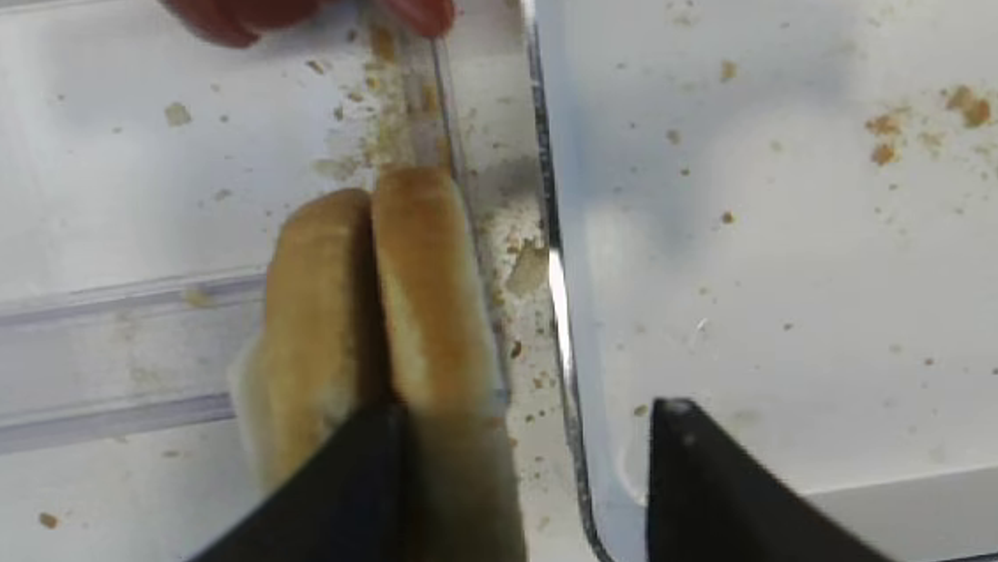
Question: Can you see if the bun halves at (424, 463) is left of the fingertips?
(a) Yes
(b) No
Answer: a

